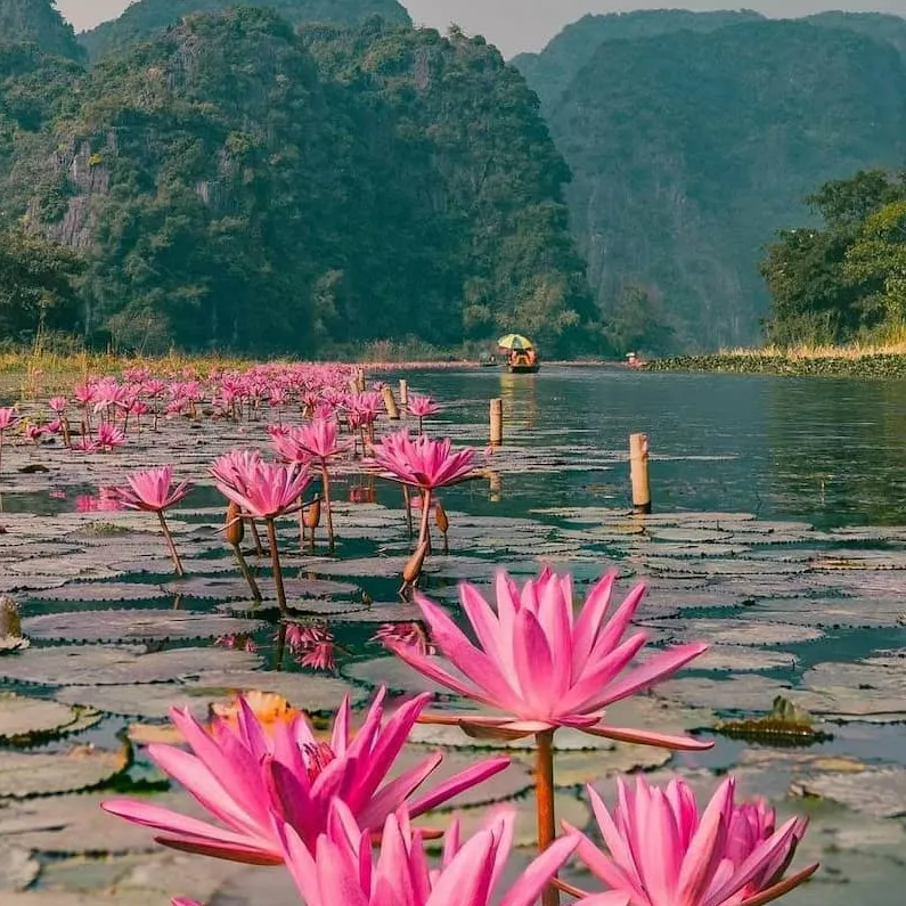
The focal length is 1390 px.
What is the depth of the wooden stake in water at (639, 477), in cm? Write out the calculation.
Edge pixels: (638, 432), (641, 513)
Actual size ≈ 39.0 cm
Size in the image = √((641 − 638)² + (513 − 432)²) = 81 px
Distance from the camera = focal length × actual size / size in the image = 1390 × 39.0 / 81 = 669.3 cm
